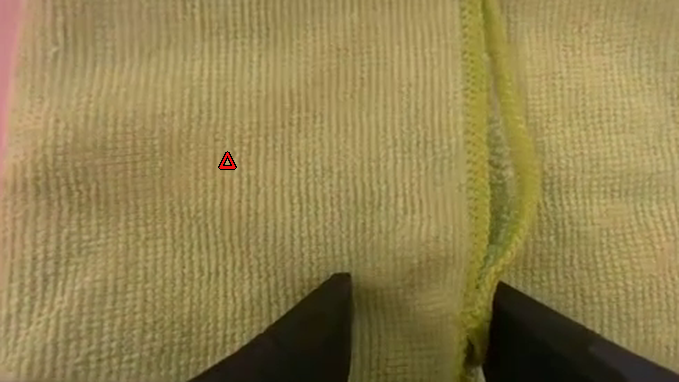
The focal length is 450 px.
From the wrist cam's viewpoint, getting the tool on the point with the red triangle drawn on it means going up.
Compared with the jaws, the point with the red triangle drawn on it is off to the left.
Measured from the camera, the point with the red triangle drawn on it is 0.120 m away.
